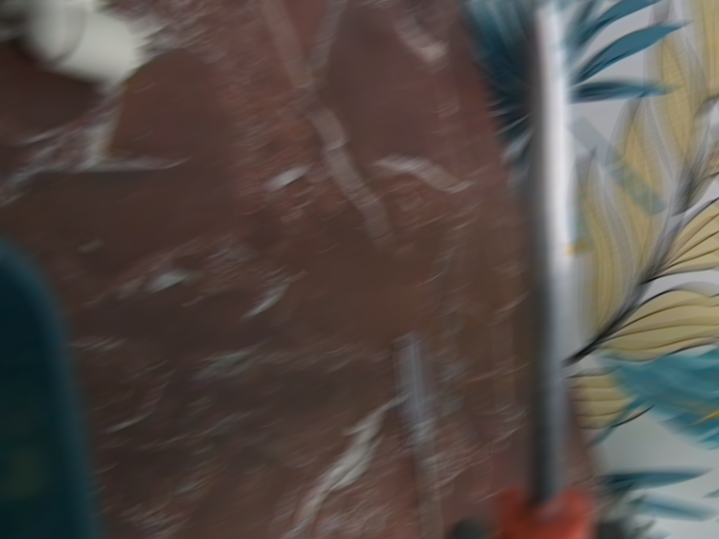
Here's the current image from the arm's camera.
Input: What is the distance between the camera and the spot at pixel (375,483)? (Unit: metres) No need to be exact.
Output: 0.44
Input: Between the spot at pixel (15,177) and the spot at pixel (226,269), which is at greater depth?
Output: spot at pixel (226,269)
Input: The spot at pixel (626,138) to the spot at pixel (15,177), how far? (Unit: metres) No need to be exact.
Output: 0.60
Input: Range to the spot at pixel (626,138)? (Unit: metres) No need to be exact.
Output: 0.69
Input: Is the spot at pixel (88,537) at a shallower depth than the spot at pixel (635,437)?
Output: Yes
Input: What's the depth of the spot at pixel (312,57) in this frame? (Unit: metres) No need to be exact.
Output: 0.51
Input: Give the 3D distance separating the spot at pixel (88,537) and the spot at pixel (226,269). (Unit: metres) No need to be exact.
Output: 0.17
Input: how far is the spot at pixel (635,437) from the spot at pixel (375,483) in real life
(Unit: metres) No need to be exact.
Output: 0.43
